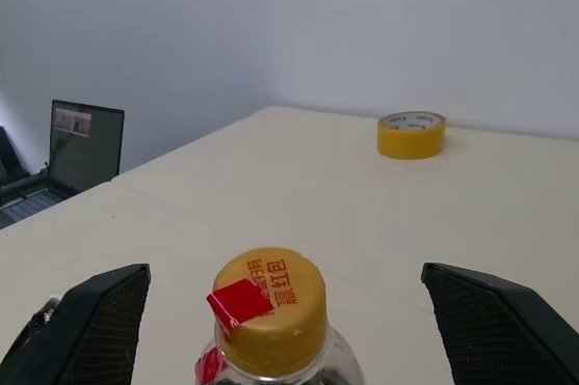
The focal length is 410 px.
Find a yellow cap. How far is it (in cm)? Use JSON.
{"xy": [275, 344], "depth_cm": 10.0}
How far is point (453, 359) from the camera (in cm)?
9.0
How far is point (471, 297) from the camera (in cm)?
8.3
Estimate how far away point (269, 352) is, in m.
0.102
